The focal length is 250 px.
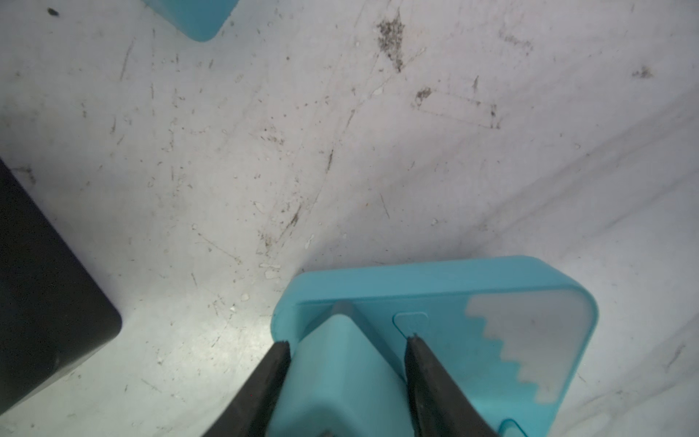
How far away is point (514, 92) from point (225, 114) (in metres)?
0.17

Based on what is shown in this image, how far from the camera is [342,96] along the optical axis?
138 millimetres

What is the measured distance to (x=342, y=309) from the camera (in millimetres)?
94

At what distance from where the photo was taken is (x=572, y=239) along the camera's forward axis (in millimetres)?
150

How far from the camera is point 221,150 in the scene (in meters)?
0.14

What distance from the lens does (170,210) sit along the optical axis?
134 millimetres

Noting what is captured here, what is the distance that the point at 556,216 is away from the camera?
149mm

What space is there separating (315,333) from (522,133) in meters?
0.15

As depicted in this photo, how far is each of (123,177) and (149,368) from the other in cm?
9.9

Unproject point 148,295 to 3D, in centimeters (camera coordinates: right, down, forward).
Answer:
(-10.8, 4.3, 13.5)

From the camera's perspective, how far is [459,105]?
0.14 meters

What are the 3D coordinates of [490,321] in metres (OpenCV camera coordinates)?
(0.059, 0.041, 0.099)

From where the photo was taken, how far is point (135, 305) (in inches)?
5.31

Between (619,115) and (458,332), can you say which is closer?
(458,332)

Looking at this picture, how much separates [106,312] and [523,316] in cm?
19.9

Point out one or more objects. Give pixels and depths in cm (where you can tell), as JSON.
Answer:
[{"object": "blue plug", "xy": [340, 378]}, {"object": "strip", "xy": [453, 288], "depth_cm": 10.0}]

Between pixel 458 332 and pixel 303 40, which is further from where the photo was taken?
pixel 303 40

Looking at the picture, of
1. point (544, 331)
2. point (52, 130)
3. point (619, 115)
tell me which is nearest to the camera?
point (544, 331)
